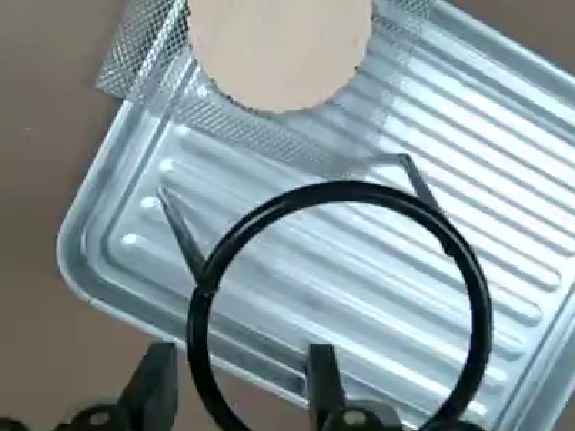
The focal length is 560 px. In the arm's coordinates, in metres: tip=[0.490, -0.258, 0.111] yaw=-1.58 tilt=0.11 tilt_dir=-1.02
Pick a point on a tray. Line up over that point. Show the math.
Tray: pixel (558, 183)
Spot straight below the gripper: (239, 280)
Offset right in the picture: about 0.160 m
Offset up in the picture: about 0.045 m
Picture right, in the arm's axes = (cos(yaw), sin(yaw)) = (cos(-1.58), sin(-1.58)) = (-0.009, -1.000)
Picture up, in the arm's axes = (-sin(yaw), cos(yaw)) = (1.000, -0.009)
Move = offset right * picture right + offset up * picture up = 0.160 * (-0.009, -1.000) + 0.045 * (1.000, -0.009) = (0.044, -0.160) m
New position = tip + move = (0.490, -0.258) + (0.044, -0.160) = (0.534, -0.418) m
Distance to move = sqrt(0.044^2 + (-0.160)^2) = 0.166 m
Lined up to begin with (within 0.02 m)? 0.166 >= 0.02, so no
